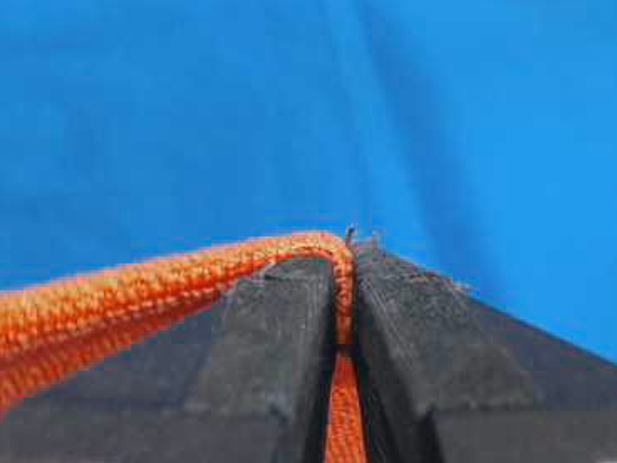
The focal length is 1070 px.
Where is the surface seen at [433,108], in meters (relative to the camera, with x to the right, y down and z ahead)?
(0.042, -0.042, 0.362)

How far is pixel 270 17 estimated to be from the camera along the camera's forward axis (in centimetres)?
38.8

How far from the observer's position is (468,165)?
35.0 centimetres

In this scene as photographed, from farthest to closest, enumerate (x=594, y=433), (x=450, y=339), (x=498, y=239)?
(x=498, y=239) > (x=450, y=339) > (x=594, y=433)

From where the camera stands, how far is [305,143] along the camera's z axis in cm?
36.3

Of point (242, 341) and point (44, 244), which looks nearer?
point (242, 341)

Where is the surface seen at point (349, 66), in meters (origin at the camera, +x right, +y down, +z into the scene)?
(0.014, -0.058, 0.374)

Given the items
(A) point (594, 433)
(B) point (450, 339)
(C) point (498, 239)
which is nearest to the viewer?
(A) point (594, 433)

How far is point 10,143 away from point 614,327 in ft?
0.706

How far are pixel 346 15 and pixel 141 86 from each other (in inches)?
3.06

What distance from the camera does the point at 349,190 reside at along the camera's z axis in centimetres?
35.2

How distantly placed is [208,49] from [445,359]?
0.308m

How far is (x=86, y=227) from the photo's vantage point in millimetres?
361

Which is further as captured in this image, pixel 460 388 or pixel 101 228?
pixel 101 228

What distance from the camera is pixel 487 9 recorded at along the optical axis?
0.376 meters

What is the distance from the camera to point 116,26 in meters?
0.396

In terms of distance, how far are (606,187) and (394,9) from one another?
0.101 metres

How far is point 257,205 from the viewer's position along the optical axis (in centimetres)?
35.5

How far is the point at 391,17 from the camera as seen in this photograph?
1.249 ft

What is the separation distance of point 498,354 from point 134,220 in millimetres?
278

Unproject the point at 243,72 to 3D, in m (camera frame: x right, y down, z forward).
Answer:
(-0.023, -0.056, 0.379)

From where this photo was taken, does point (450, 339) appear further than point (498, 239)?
No

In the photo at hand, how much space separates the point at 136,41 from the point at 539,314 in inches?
6.96
